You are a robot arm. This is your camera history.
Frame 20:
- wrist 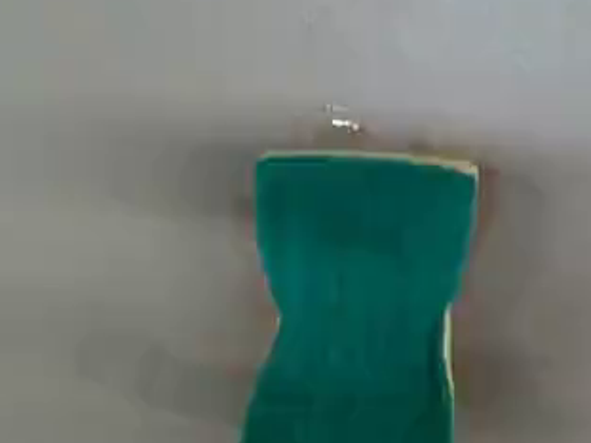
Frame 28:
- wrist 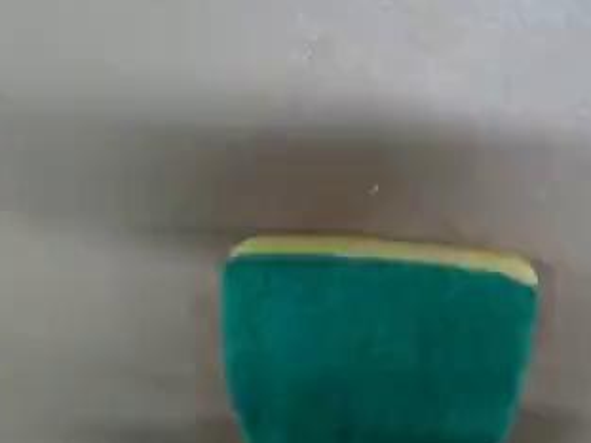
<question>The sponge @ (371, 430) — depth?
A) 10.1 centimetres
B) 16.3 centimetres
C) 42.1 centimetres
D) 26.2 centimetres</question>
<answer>B) 16.3 centimetres</answer>
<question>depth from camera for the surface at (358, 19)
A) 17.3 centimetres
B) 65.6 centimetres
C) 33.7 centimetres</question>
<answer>A) 17.3 centimetres</answer>
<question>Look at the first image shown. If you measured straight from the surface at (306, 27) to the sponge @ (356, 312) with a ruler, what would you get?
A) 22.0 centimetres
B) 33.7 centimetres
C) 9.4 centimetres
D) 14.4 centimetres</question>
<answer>C) 9.4 centimetres</answer>
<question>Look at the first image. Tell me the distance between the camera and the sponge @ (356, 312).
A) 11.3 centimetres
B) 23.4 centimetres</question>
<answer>B) 23.4 centimetres</answer>
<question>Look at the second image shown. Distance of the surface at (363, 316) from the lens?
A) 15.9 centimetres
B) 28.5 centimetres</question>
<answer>A) 15.9 centimetres</answer>
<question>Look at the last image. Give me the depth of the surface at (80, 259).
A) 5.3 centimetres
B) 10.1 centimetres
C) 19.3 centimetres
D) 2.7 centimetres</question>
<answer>C) 19.3 centimetres</answer>
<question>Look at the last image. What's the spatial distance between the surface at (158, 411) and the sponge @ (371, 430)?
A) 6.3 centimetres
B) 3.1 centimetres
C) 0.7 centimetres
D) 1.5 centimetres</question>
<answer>A) 6.3 centimetres</answer>
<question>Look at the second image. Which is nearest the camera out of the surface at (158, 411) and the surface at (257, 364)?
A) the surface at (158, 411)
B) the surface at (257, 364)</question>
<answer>B) the surface at (257, 364)</answer>
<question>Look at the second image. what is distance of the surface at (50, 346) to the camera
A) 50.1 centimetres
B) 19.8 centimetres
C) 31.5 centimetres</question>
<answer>B) 19.8 centimetres</answer>
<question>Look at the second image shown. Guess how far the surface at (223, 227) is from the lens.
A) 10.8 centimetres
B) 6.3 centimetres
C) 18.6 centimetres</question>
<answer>C) 18.6 centimetres</answer>
